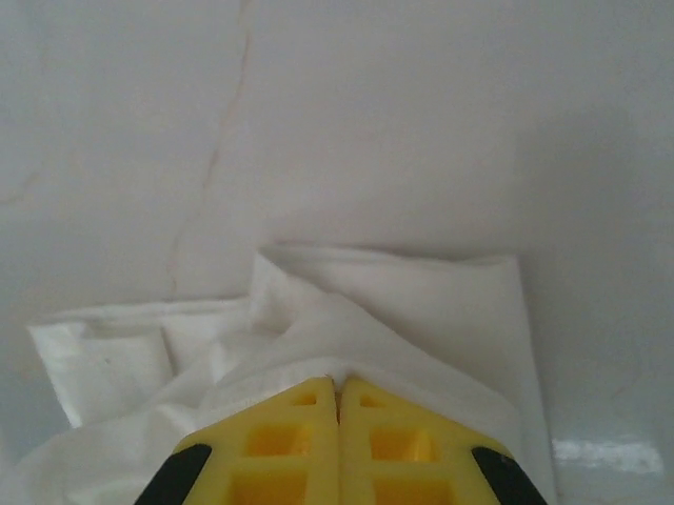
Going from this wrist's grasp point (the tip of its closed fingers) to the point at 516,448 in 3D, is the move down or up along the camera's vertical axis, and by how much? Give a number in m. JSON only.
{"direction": "down", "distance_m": 0.021}

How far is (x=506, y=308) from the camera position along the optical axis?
120 millimetres

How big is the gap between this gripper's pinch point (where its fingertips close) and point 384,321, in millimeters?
43

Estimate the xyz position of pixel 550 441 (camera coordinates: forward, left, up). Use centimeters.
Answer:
(12.6, -6.6, -5.8)

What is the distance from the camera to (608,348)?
0.372 feet

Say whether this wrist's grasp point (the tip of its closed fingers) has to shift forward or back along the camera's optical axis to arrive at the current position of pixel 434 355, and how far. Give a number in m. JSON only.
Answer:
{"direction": "forward", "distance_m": 0.034}

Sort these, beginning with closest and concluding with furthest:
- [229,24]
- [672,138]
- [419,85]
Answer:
[672,138] → [419,85] → [229,24]

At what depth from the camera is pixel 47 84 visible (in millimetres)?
202

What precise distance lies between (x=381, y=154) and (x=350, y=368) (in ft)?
0.228

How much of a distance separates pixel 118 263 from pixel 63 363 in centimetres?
7.4

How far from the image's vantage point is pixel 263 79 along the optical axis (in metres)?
0.146

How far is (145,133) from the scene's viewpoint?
178mm

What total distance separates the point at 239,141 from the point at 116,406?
16.0cm

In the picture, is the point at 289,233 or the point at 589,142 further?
the point at 289,233

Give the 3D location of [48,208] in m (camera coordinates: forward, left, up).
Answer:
(0.223, 0.156, 0.024)

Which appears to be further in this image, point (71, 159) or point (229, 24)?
point (71, 159)

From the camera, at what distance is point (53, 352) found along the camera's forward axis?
229 mm

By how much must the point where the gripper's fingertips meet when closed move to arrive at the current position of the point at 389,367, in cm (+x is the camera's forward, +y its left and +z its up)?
(1.0, -1.2, 0.5)

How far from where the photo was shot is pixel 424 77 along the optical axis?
122mm

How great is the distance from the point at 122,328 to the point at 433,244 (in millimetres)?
163

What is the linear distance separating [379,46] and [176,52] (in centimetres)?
8.6

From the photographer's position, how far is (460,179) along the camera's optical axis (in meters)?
0.122

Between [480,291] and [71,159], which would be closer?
[480,291]

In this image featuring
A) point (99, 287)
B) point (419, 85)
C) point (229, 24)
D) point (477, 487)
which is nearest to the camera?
point (477, 487)

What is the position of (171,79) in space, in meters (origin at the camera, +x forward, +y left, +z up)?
(0.166, 0.066, 0.070)

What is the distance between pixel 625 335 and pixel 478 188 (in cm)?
5.6

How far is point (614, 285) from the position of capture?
0.360 feet
